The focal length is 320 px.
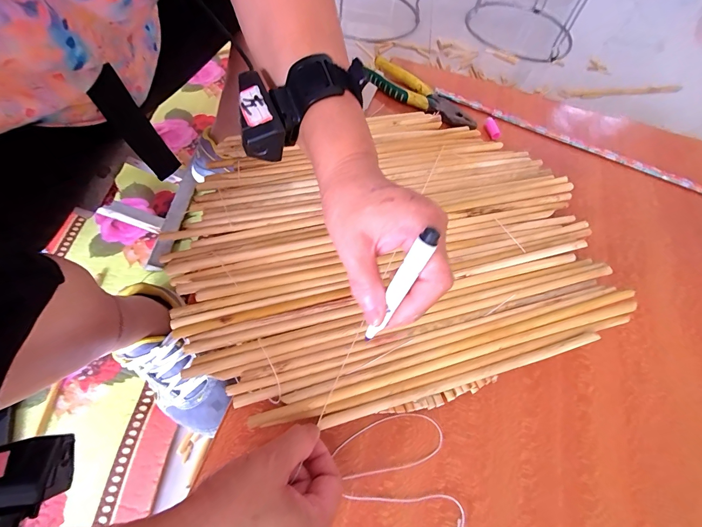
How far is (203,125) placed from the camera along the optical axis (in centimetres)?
72.8

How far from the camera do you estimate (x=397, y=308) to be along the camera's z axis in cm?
21.5

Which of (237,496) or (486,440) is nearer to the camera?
(237,496)

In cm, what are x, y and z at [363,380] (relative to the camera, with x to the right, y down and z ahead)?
(1.0, 9.5, 26.2)

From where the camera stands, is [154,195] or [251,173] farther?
[154,195]

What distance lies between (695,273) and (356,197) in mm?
427

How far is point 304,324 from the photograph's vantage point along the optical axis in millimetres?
286

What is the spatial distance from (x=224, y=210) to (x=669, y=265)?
1.661 ft

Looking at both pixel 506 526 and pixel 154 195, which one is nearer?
pixel 506 526

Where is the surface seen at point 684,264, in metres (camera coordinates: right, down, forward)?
(0.389, 0.002, 0.378)

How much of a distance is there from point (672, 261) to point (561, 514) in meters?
0.320

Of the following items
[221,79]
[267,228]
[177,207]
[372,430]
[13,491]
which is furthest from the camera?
[221,79]

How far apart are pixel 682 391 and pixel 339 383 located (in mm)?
317

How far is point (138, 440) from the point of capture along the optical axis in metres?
0.433

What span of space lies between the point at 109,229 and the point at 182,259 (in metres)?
0.396

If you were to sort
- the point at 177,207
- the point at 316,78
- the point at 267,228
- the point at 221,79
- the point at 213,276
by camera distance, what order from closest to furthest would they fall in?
the point at 316,78 → the point at 213,276 → the point at 267,228 → the point at 177,207 → the point at 221,79

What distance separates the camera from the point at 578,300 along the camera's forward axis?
1.025ft

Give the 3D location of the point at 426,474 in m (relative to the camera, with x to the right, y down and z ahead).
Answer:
(0.060, 0.166, 0.255)

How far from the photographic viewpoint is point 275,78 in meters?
0.268

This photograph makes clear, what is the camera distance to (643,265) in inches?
14.55

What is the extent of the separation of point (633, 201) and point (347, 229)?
437mm

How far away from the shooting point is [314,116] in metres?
0.240

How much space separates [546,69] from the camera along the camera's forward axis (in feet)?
3.409
